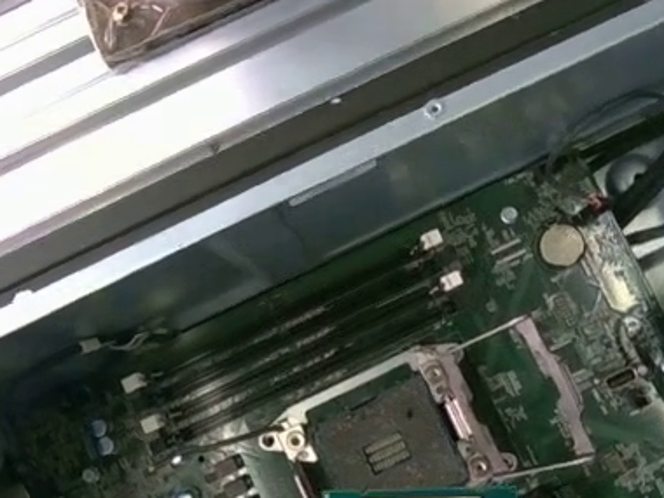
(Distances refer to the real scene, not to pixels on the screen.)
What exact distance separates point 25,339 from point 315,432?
5.10 inches

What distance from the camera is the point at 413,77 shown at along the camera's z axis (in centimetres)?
18.1

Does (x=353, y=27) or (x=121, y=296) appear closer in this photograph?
(x=121, y=296)

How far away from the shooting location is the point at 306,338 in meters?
0.320

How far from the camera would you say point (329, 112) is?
0.181 meters

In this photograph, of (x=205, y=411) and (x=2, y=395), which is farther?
(x=205, y=411)

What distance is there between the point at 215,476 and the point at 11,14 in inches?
10.55

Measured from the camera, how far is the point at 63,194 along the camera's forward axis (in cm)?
37.0

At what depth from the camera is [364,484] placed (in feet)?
0.999

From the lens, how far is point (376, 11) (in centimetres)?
36.9

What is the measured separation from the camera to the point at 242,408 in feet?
1.043

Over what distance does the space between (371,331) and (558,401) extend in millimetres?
92

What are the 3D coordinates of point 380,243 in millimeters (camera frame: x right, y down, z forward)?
(23, -2, 324)

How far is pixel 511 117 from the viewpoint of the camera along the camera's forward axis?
0.240m

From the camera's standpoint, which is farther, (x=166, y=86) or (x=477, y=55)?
(x=166, y=86)

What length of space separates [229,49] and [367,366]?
0.180m

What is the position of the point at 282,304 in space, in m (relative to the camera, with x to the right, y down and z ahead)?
(-0.023, 0.026, 0.324)

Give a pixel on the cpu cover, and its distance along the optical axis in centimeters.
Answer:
(542, 390), 30.8 centimeters
